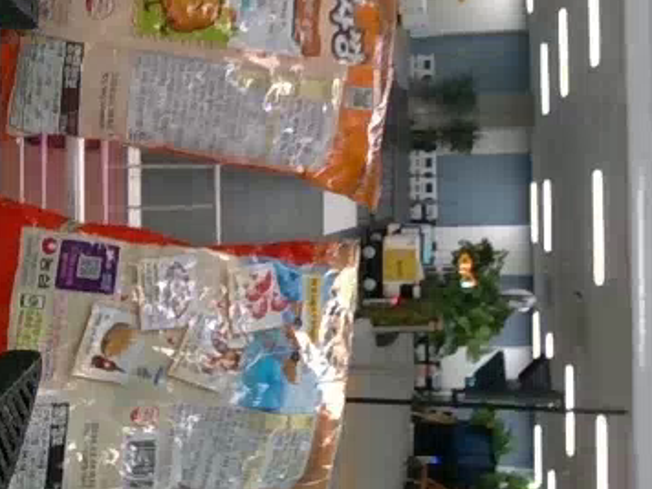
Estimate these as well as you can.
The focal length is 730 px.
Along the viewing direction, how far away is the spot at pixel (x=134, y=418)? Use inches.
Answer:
15.5 inches.
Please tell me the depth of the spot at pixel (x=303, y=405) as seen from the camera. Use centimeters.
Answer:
42.3 centimeters.
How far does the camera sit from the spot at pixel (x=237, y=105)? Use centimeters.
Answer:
38.8 centimeters.
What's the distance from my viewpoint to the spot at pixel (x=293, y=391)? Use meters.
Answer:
0.417 meters.
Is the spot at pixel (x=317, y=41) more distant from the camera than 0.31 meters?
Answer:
Yep.
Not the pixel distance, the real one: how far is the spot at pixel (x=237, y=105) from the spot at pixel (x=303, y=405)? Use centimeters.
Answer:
17.5 centimeters.
